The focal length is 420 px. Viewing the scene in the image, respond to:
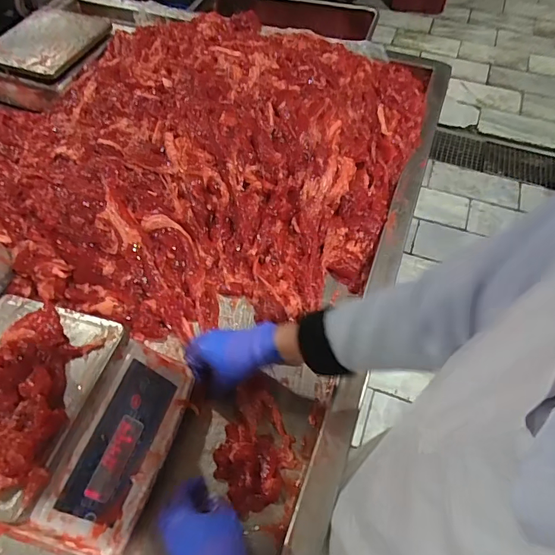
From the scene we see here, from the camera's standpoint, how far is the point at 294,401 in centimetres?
58.6

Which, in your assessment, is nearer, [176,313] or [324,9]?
[176,313]

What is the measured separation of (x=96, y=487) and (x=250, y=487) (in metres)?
0.172

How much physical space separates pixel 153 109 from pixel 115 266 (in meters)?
0.315

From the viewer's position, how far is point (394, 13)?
2430mm

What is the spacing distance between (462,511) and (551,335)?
92 mm

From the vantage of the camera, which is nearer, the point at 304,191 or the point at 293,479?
the point at 293,479

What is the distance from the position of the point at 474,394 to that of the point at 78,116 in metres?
0.847

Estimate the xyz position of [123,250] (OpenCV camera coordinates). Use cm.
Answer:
(-24.5, -4.4, 67.4)

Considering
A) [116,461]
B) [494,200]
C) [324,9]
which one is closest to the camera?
[116,461]

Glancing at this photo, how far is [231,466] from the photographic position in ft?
1.688

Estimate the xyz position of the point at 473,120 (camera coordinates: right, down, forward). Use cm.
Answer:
(97.7, -79.0, 212.2)

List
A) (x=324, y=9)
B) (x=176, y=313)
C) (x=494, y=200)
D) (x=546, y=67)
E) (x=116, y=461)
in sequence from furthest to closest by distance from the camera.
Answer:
(x=546, y=67)
(x=494, y=200)
(x=324, y=9)
(x=176, y=313)
(x=116, y=461)

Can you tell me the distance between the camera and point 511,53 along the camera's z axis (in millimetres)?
2373

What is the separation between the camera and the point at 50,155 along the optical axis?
2.475 ft

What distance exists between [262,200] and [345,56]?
42.5 cm

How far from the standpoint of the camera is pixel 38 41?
88.7cm

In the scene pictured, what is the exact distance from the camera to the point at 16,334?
454 millimetres

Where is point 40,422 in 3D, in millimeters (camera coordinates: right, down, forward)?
(-224, 136, 401)

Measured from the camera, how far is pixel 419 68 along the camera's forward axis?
955 millimetres

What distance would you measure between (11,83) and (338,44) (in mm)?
697

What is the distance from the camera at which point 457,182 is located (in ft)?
6.260

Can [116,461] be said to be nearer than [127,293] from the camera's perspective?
Yes
